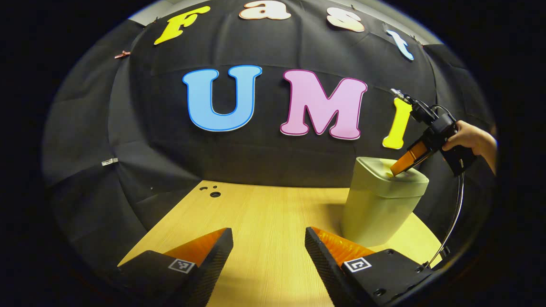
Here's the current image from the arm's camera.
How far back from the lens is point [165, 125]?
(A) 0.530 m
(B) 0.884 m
A
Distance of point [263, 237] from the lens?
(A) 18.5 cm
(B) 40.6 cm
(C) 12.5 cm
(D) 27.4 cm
B
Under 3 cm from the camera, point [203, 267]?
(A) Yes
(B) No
B
